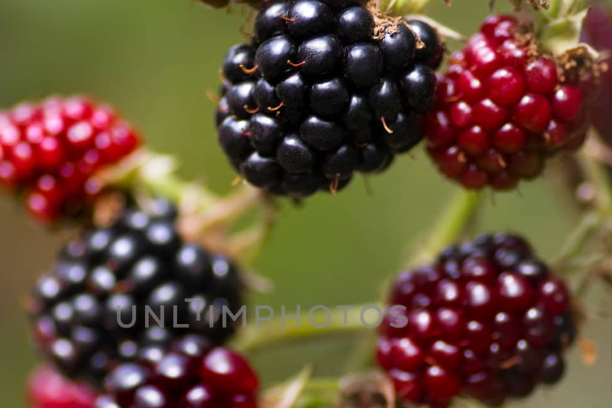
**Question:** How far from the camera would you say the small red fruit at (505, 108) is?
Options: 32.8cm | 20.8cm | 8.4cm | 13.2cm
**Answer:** 13.2cm

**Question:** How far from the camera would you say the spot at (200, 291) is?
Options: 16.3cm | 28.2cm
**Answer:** 16.3cm

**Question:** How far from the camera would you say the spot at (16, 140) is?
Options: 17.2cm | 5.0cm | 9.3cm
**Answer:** 17.2cm

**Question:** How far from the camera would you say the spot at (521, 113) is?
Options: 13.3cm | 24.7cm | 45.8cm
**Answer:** 13.3cm

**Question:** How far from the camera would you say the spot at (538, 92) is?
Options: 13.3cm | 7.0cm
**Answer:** 13.3cm

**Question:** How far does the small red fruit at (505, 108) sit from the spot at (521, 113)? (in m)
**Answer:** 0.002m

